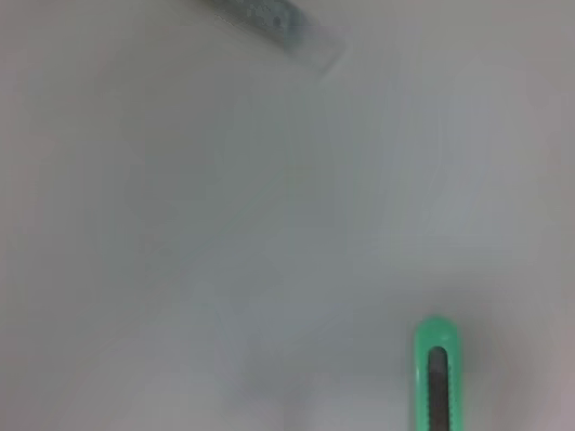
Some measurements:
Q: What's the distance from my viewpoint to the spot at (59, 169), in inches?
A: approximately 9.8 inches
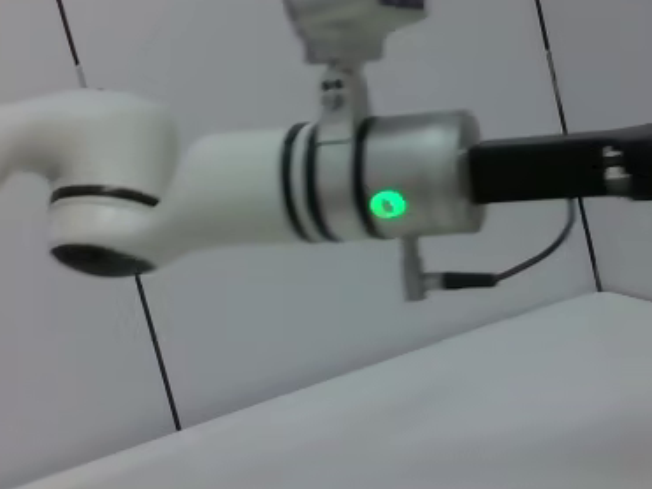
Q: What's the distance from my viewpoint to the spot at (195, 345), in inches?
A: approximately 35.2 inches
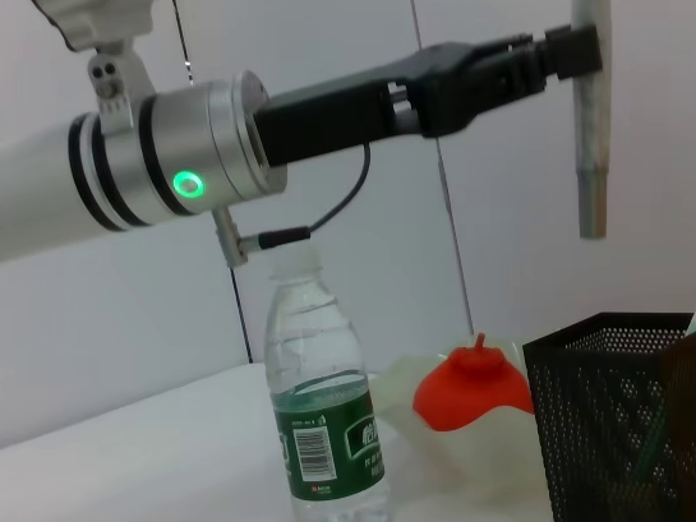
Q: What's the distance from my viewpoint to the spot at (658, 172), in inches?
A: approximately 21.5 inches
